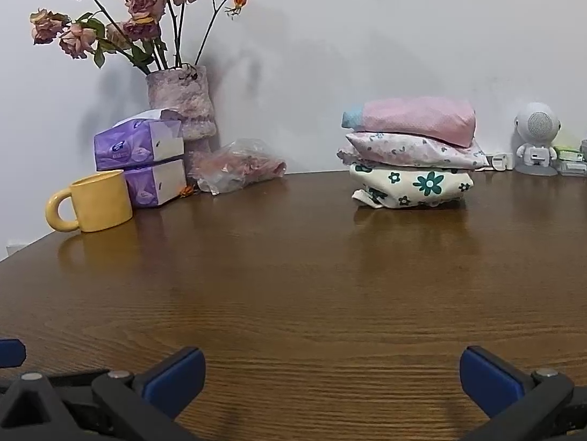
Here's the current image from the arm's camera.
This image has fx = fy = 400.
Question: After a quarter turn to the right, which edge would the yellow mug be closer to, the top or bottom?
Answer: top

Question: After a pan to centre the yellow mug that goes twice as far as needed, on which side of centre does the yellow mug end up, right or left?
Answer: right

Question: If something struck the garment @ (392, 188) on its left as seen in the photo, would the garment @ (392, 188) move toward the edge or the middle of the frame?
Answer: the edge

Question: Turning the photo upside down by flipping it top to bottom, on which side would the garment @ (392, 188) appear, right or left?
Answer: right

